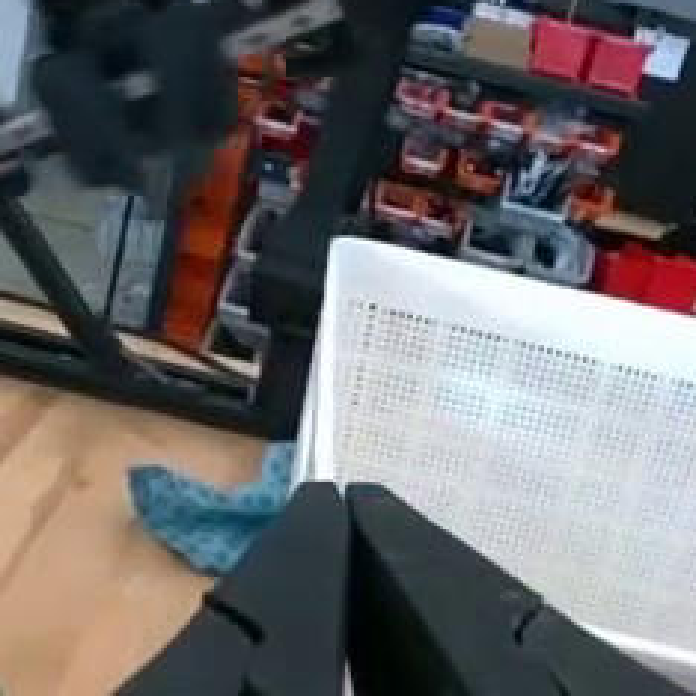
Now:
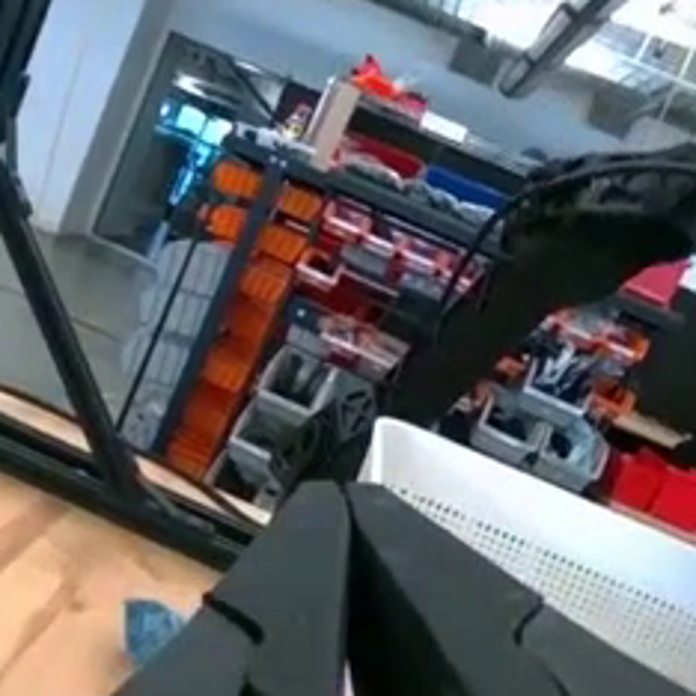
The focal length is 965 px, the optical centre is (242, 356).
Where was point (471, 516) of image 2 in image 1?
[444, 320]
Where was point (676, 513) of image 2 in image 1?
[669, 298]
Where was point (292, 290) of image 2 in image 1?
[255, 145]
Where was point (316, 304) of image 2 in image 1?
[281, 155]
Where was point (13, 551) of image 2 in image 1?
[10, 443]
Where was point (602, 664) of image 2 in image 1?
on the gripper
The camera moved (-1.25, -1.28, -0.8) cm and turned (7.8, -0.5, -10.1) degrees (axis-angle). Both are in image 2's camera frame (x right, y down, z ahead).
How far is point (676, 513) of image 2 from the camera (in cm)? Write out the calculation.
Match in image 1: (669, 298)
Lens distortion: small
Corrected for the turn = (669, 298) rotated by (-7.8, 0.5, 10.1) degrees = (674, 506)
Shift in y = 506 - 513 = -7 px, too small to triangulate
Depth by eye ≈ 232.3 cm
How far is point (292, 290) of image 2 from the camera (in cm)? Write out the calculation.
Match in image 1: (255, 145)
Lens distortion: small
Corrected for the turn = (255, 145) rotated by (-7.8, 0.5, 10.1) degrees = (288, 285)
Shift in y = 285 - 290 = -5 px, too small to triangulate
Depth by eye ≈ 255.2 cm
